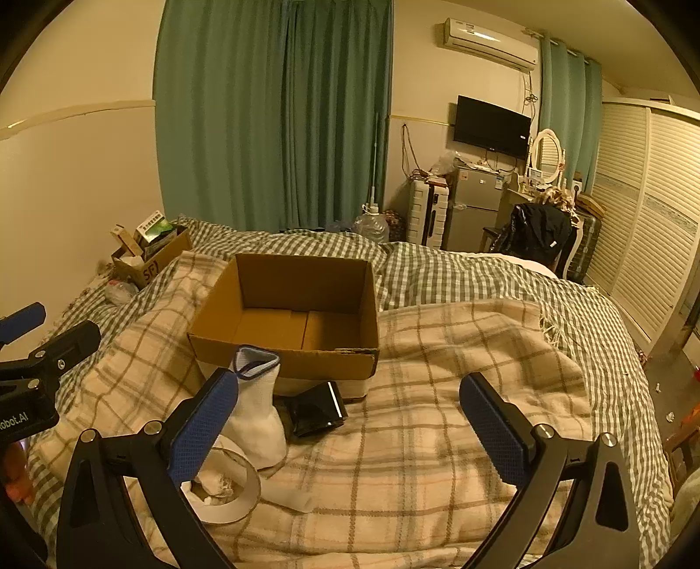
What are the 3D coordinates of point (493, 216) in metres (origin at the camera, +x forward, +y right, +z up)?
(1.885, 1.154, 0.622)

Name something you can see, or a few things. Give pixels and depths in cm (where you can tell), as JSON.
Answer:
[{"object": "white paper cup", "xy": [236, 486]}, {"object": "white sock", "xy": [259, 420], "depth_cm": 22.9}]

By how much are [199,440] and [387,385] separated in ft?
1.00

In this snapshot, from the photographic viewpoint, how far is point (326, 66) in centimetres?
172.8

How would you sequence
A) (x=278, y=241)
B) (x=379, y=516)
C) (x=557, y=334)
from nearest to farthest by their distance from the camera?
(x=379, y=516) → (x=557, y=334) → (x=278, y=241)

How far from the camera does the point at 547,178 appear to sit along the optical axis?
1.85 meters

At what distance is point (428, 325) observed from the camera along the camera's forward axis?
0.40 metres

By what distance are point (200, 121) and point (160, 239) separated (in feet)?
2.71

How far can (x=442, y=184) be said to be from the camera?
5.906 ft

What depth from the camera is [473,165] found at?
1.80 metres

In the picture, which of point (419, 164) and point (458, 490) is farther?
point (419, 164)

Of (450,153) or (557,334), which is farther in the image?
(450,153)

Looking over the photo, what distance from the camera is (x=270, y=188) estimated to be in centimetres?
199.9

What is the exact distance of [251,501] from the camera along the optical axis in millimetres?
173

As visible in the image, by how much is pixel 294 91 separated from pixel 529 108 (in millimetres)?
2149

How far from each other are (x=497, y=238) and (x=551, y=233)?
33.8 centimetres

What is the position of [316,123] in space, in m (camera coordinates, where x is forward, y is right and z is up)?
(2.025, -0.289, 1.498)

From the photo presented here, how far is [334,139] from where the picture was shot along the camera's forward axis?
2.11m
